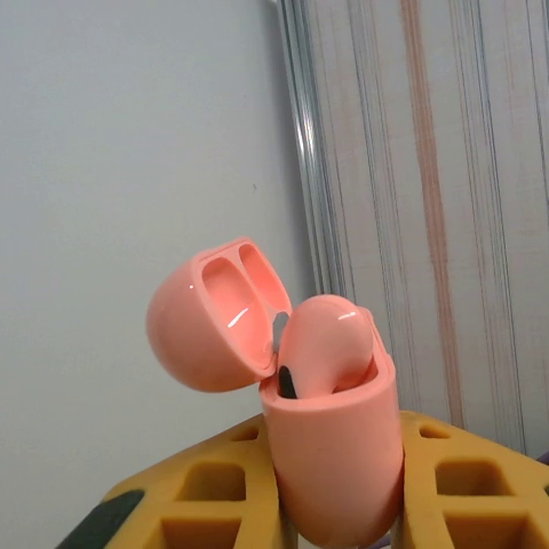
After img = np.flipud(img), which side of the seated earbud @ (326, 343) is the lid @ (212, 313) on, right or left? left
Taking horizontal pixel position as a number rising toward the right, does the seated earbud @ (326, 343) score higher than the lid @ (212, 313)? yes
